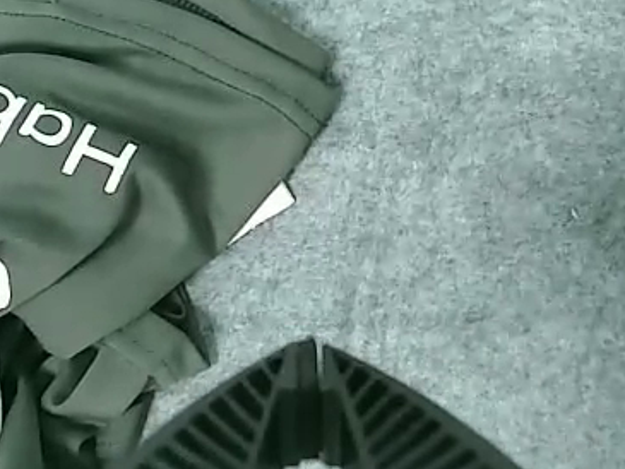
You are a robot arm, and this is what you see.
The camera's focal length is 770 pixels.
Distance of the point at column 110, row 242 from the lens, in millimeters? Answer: I'd say 250 millimeters.
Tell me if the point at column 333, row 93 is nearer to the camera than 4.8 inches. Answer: No
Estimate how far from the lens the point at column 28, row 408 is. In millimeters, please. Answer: 261 millimeters, roughly.
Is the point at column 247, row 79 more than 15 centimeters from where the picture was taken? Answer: Yes
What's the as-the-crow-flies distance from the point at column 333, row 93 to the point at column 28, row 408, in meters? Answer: Looks like 0.145 meters.
